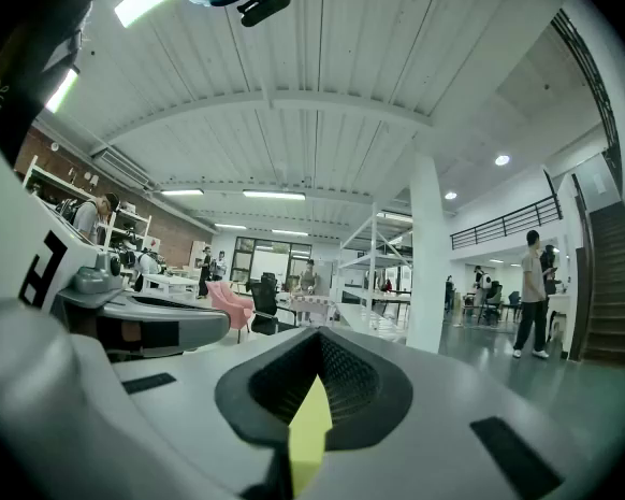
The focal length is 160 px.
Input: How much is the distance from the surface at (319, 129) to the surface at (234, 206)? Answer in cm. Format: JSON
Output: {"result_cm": 377.9}
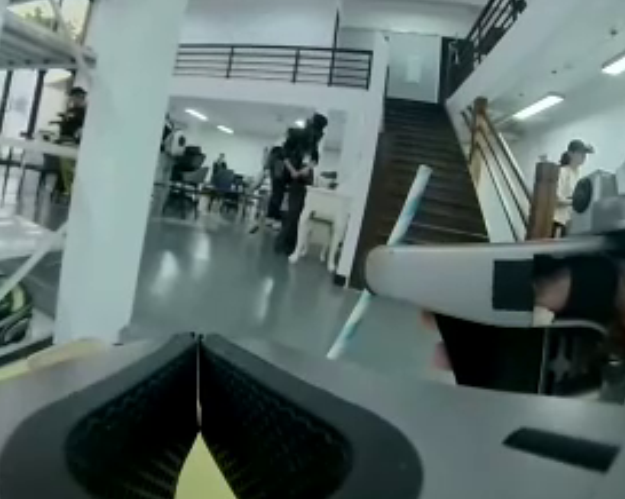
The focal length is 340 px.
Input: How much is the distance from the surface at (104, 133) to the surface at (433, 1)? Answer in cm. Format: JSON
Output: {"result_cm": 673.6}
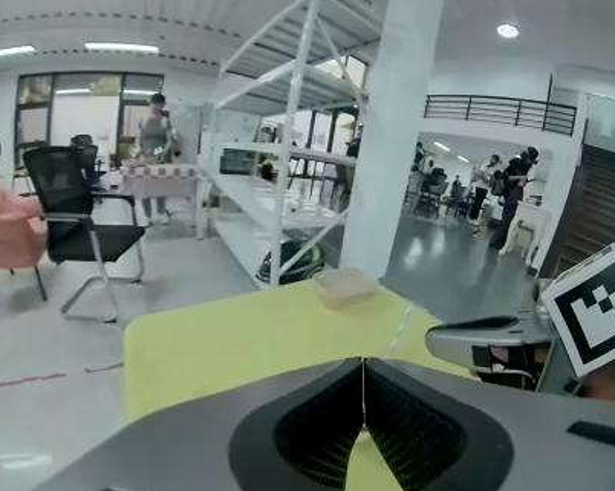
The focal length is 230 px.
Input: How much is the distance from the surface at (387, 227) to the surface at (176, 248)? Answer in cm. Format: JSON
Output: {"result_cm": 205.6}
